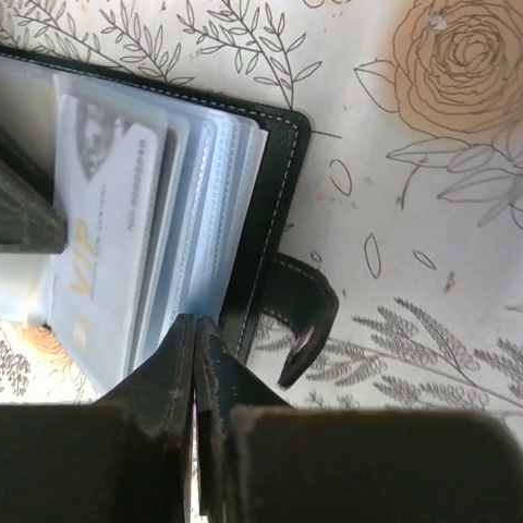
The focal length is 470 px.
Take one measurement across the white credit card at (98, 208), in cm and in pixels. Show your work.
True size ≈ 9.4 cm
Edges: (77, 361), (115, 94)
Size in the image = √((115 - 77)² + (361 - 94)²) = 270 px
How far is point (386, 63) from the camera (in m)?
0.124
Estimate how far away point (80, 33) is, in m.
0.158
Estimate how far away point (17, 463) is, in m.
0.031
